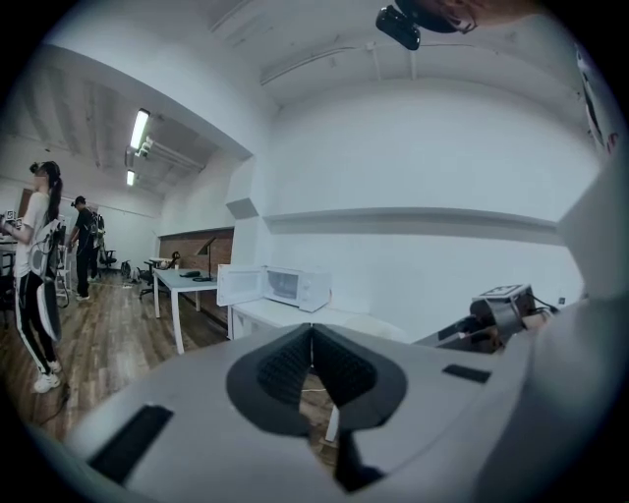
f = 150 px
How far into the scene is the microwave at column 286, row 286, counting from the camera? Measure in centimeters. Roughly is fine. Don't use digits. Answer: one hundred four centimetres
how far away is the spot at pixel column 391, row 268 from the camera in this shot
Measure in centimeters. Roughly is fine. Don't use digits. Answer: one hundred one centimetres
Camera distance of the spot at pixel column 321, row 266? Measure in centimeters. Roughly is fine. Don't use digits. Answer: one hundred twenty-four centimetres
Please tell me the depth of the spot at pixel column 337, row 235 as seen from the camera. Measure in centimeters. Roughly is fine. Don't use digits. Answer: one hundred twenty-one centimetres
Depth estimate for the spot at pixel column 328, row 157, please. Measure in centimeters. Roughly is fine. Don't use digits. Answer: one hundred fourteen centimetres
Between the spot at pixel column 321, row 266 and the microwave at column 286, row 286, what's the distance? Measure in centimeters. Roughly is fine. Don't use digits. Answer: thirty-five centimetres
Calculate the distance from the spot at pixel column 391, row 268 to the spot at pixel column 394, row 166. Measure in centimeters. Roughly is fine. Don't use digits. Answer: seventy-five centimetres
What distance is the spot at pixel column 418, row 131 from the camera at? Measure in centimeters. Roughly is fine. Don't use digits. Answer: eighty-four centimetres
